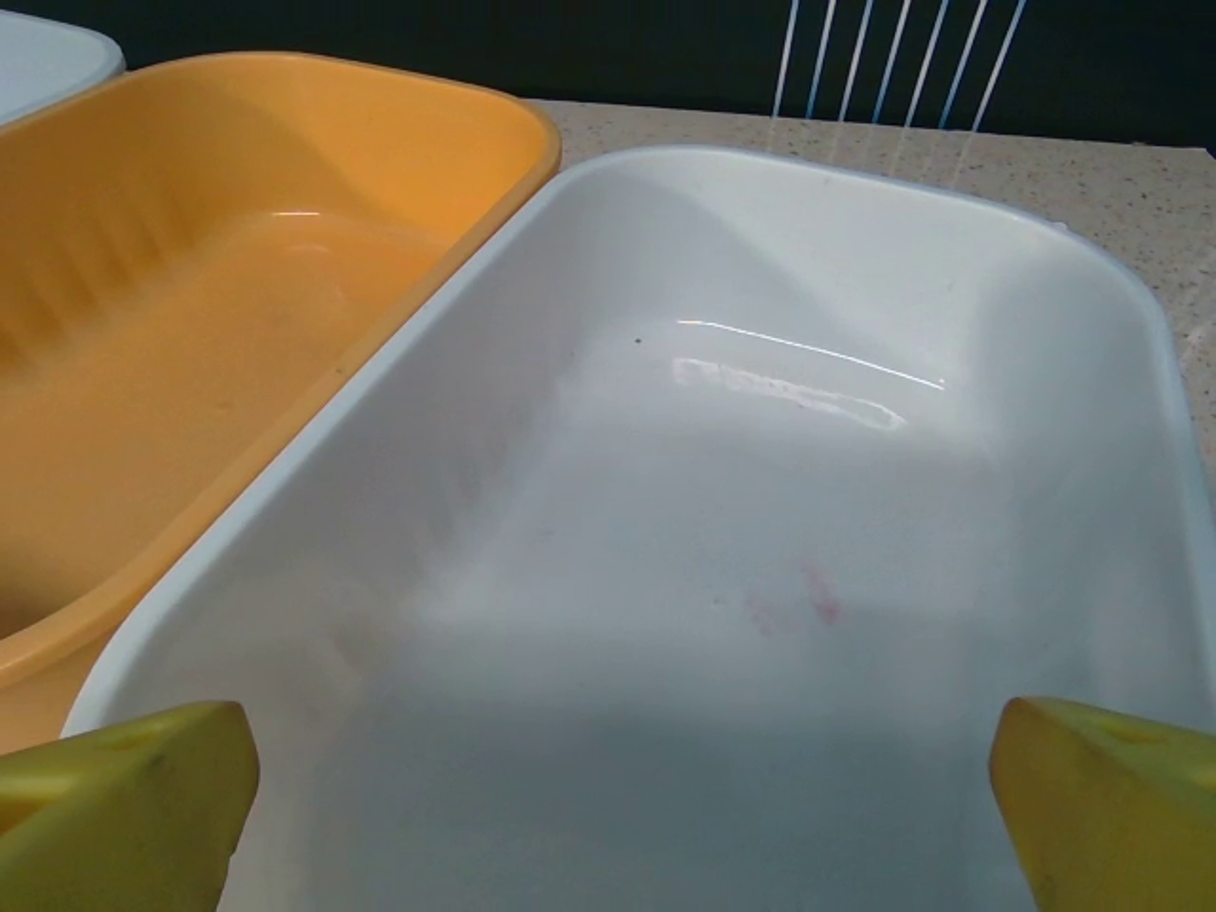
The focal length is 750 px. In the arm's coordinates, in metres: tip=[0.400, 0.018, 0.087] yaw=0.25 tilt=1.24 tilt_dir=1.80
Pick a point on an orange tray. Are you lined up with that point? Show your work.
Orange tray: pixel (225, 223)
Where the gripper would land if lowered straight down: (604, 898)
Gap right in the picture ≈ -0.152 m
Gap up in the picture ≈ 0.231 m
Picture right, in the arm's axes = (cos(yaw), sin(yaw)) = (cos(0.25), sin(0.25)) = (0.969, 0.247)
Picture up, in the arm's axes = (-sin(yaw), cos(yaw)) = (-0.247, 0.969)
Move = gap right × picture right + gap up × picture up = -0.152 × (0.969, 0.247) + 0.231 × (-0.247, 0.969) = (-0.204, 0.186) m
Target = tip + move = (0.400, 0.018) + (-0.204, 0.186) = (0.196, 0.204) m
Length of the move = √((-0.204)² + 0.186²) = 0.276 m
Lined up (within 0.02 m)? 0.276 ≥ 0.02, so no
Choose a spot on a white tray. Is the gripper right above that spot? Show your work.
White tray: pixel (652, 588)
Where the gripper would land if lowered straight down: (604, 898)
Gap right in the picture ≈ 0.012 m
Gap up in the picture ≈ 0.071 m
Picture right, in the arm's axes = (cos(yaw), sin(yaw)) = (cos(0.25), sin(0.25)) = (0.969, 0.247)
Picture up, in the arm's axes = (-sin(yaw), cos(yaw)) = (-0.247, 0.969)
Move = gap right × picture right + gap up × picture up = 0.012 × (0.969, 0.247) + 0.071 × (-0.247, 0.969) = (-0.006, 0.072) m
Target = tip + move = (0.400, 0.018) + (-0.006, 0.072) = (0.394, 0.090) m
Length of the move = √((-0.006)² + 0.072²) = 0.072 m
Lined up (within 0.02 m)? 0.072 ≥ 0.02, so no
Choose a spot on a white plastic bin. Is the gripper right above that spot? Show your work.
White plastic bin: pixel (52, 61)
Where the gripper would land if lowered straight down: (604, 898)
Gap right in the picture ≈ -0.226 m
Gap up in the picture ≈ 0.283 m
Picture right, in the arm's axes = (cos(yaw), sin(yaw)) = (cos(0.25), sin(0.25)) = (0.969, 0.247)
Picture up, in the arm's axes = (-sin(yaw), cos(yaw)) = (-0.247, 0.969)
Move = gap right × picture right + gap up × picture up = -0.226 × (0.969, 0.247) + 0.283 × (-0.247, 0.969) = (-0.289, 0.218) m
Target = tip + move = (0.400, 0.018) + (-0.289, 0.218) = (0.111, 0.236) m
Length of the move = √((-0.289)² + 0.218²) = 0.362 m
Lined up (within 0.02 m)? 0.362 ≥ 0.02, so no
